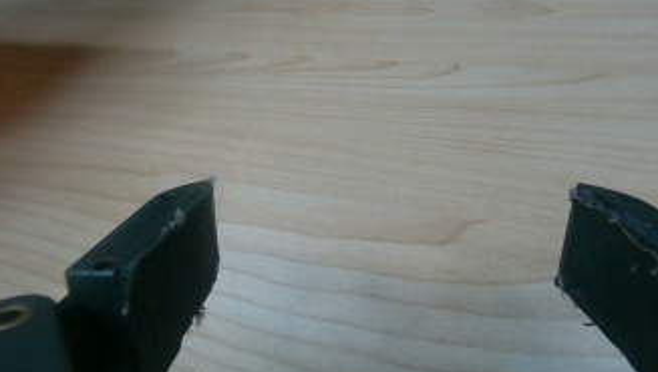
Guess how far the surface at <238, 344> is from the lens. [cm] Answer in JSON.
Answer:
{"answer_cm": 13.6}
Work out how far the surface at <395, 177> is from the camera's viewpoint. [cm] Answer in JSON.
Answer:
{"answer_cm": 17.3}
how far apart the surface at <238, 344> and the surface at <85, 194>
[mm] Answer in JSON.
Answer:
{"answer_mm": 106}
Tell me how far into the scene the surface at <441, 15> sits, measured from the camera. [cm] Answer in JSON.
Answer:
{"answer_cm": 25.4}
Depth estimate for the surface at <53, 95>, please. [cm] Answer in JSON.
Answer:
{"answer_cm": 25.1}
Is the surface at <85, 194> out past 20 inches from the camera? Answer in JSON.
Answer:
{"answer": false}
